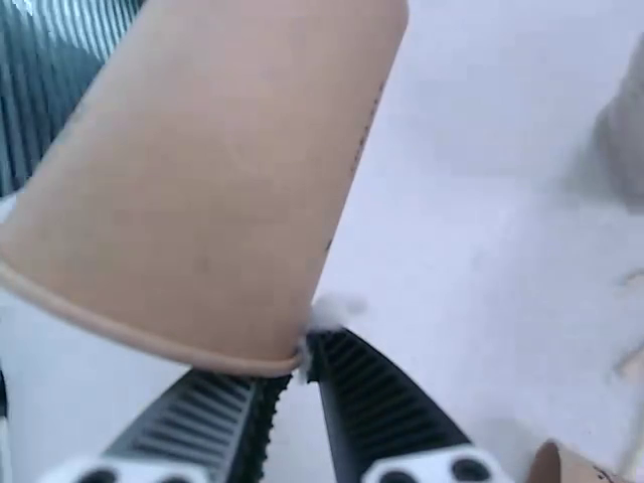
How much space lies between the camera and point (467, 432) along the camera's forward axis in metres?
0.283

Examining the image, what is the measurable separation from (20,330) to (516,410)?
0.403m

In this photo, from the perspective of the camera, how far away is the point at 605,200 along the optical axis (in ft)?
0.902

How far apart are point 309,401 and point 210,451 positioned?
0.224 meters

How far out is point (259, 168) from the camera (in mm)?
126

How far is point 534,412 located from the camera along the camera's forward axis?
273 millimetres

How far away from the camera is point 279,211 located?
13.0 centimetres

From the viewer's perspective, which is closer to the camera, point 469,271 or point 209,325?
point 209,325

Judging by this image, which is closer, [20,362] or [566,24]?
[566,24]

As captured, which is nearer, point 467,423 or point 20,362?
point 467,423

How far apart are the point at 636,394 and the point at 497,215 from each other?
0.414ft

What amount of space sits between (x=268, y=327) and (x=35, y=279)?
5.9 cm

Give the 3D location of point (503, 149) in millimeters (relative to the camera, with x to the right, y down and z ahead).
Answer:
(124, -57, 298)

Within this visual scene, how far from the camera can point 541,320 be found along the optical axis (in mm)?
279

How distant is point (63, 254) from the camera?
0.107 metres

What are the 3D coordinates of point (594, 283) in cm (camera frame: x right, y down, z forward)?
(16.7, 2.8, 27.2)

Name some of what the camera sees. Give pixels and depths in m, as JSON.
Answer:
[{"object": "paper cup", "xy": [202, 181], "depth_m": 0.118}]

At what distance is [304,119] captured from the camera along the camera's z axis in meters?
0.136
